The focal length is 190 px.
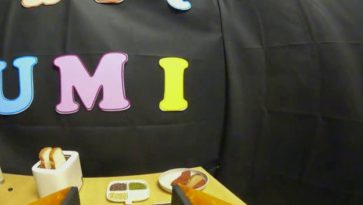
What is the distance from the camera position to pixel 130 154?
887mm

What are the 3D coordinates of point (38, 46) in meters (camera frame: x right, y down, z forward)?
(-0.660, -0.321, 0.659)

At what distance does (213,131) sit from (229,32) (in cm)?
72.7

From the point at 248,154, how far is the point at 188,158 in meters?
0.375

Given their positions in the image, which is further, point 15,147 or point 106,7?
point 106,7

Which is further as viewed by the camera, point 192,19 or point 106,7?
point 192,19

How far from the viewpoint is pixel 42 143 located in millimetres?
676

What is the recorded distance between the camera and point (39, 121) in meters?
0.670

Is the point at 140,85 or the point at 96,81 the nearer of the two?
the point at 96,81

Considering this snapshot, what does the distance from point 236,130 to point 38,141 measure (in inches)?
43.99

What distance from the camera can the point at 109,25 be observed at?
2.734ft

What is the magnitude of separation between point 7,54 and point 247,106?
135.5 centimetres

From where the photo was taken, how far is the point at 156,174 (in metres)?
0.782

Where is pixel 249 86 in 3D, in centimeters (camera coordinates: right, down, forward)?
(42.0, -10.6, 107.2)

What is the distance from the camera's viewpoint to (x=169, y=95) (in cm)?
98.8

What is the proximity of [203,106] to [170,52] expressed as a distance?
401 mm

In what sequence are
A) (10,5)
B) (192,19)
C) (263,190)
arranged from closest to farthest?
(10,5) < (263,190) < (192,19)

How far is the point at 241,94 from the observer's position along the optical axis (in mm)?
1123

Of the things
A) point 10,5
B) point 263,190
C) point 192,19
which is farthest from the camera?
point 192,19

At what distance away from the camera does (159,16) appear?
970mm

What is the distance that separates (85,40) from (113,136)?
56.0 centimetres

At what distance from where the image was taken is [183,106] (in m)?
1.027

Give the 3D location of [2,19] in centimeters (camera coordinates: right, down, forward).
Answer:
(-87.1, -53.1, 53.1)
